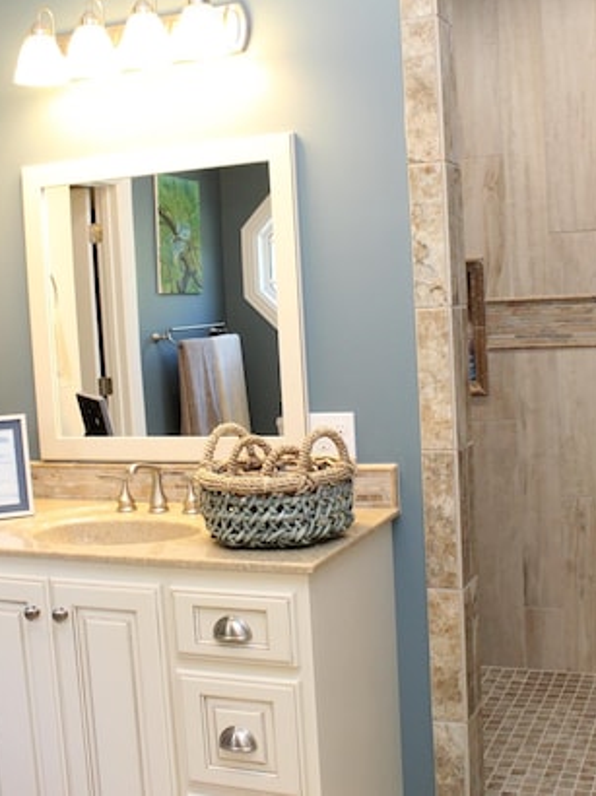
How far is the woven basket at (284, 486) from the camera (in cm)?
225.4
